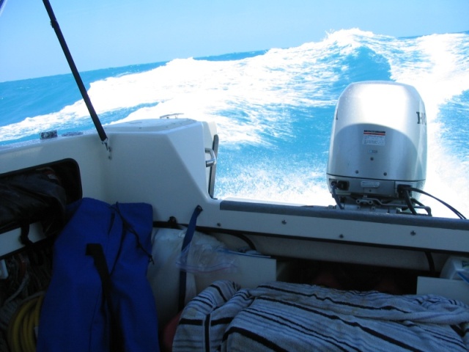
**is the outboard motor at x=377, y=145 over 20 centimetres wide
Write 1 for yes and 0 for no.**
1

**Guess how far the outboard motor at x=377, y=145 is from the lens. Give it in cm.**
~320.9 centimetres

